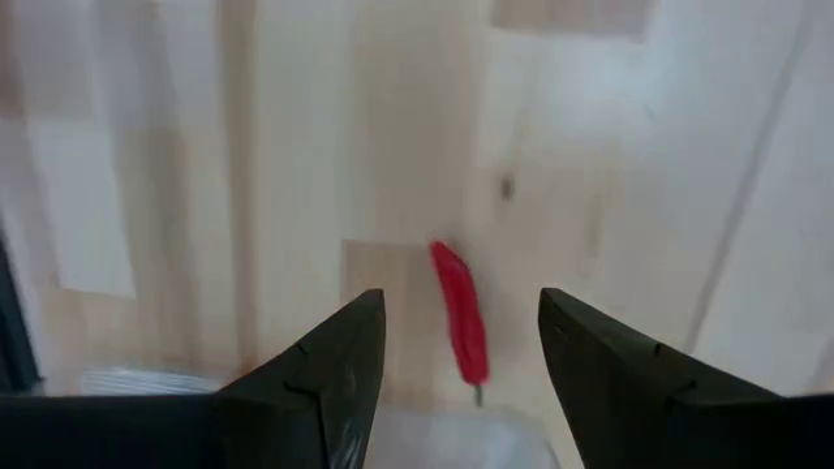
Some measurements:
<question>The distance from the gripper fingertips to the red chili is what? Report lengths in centimeters.</question>
<answer>4.3 cm</answer>
